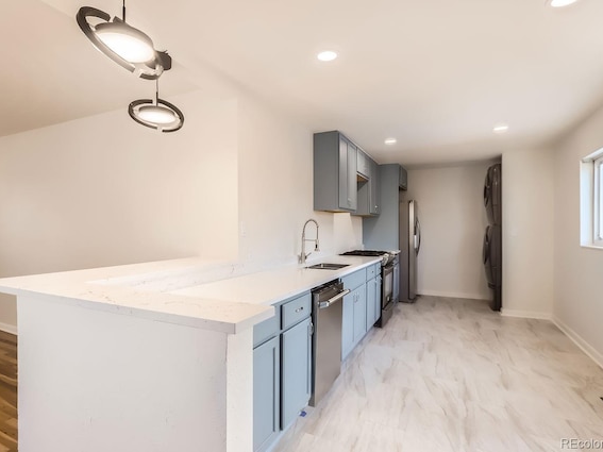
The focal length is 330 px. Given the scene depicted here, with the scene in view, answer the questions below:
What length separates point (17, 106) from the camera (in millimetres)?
2796

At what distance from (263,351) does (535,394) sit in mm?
2247

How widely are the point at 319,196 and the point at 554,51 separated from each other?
223 centimetres

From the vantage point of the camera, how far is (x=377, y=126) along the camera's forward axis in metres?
3.45

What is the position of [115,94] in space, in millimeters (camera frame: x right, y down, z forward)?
(-1481, -1047, 2528)

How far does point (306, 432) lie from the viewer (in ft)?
6.65

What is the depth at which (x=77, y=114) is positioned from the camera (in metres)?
3.00

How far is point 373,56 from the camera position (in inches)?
80.0

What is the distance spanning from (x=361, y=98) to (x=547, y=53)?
120 centimetres

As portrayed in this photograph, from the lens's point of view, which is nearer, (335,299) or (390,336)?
(335,299)

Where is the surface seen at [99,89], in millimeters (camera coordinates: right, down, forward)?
(-1556, -1047, 2442)

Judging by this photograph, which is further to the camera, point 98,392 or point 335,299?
point 335,299

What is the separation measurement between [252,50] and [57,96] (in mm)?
1792

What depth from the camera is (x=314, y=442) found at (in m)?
1.93

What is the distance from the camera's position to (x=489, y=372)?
2.88 meters

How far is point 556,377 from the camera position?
2827 mm

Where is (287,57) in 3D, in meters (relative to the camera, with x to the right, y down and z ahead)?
(-0.09, -1.04, 2.02)

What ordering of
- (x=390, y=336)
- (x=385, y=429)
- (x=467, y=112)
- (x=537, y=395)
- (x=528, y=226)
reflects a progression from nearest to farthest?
(x=385, y=429) < (x=537, y=395) < (x=467, y=112) < (x=390, y=336) < (x=528, y=226)

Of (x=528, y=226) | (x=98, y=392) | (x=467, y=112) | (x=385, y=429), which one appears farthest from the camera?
(x=528, y=226)

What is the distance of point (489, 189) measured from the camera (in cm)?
511

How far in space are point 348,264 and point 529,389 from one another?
5.73 feet

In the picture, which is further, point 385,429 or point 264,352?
point 385,429

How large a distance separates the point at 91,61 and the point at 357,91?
1.85 metres
